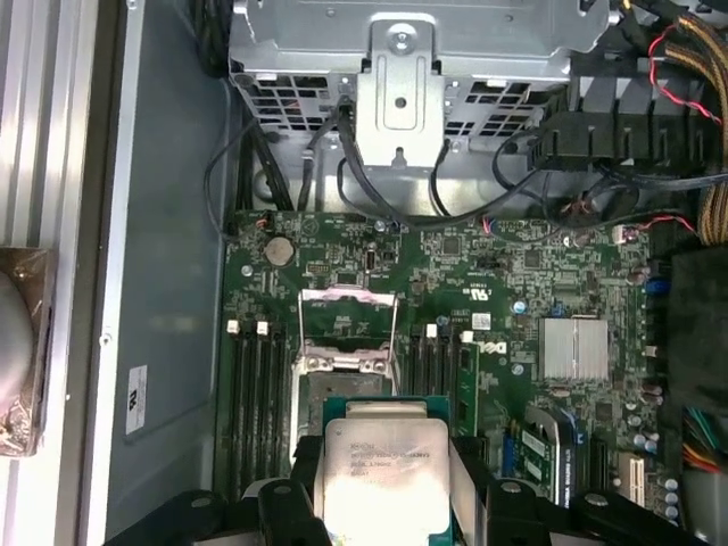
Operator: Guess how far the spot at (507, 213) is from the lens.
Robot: 33.5 cm
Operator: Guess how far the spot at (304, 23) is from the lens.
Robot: 25.2 cm
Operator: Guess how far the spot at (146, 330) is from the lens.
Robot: 21.8 cm
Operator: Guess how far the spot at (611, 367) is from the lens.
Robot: 31.5 cm
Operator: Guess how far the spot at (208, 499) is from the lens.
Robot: 10.4 cm
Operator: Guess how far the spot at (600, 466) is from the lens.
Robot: 30.7 cm
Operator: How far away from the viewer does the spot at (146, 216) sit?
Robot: 20.3 cm
